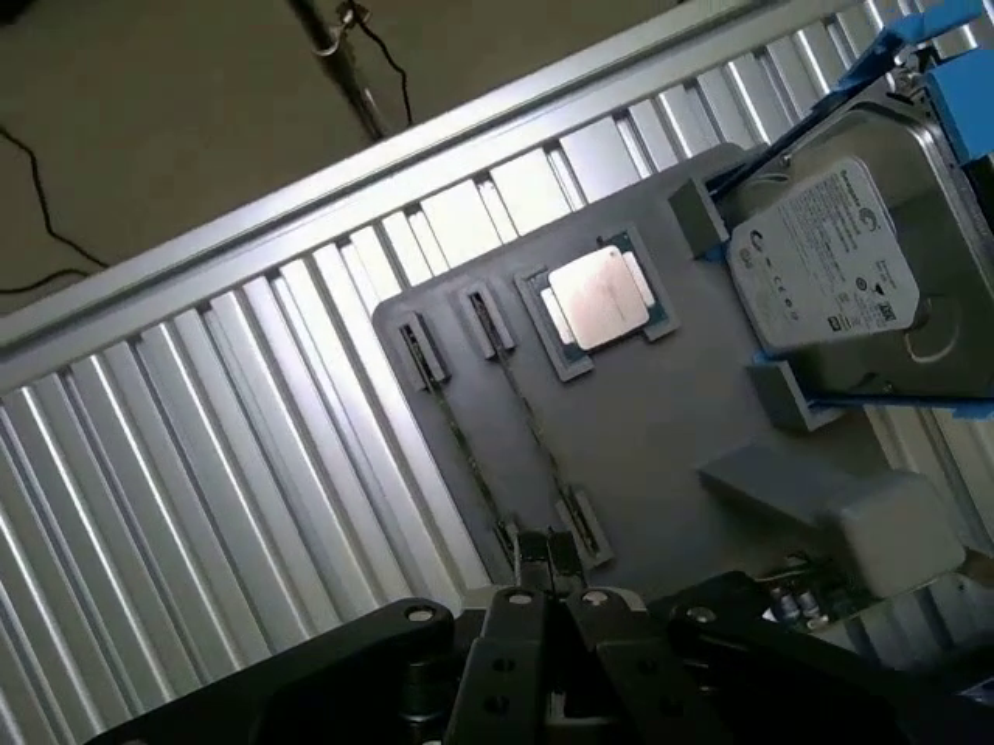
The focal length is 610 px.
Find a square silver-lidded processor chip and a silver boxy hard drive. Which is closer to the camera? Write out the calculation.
Square silver-lidded processor chip: pixel (598, 300), depth ≈ 29.3 cm
Silver boxy hard drive: pixel (823, 256), depth ≈ 22.4 cm
Depths: 22.4 < 29.3
Closer to the camera: silver boxy hard drive
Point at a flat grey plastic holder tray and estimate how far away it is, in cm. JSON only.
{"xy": [684, 421], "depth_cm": 30.5}
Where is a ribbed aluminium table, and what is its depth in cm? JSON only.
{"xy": [188, 467], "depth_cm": 31.9}
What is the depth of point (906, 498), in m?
0.170
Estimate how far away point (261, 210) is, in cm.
31.6
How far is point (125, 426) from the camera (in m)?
0.317
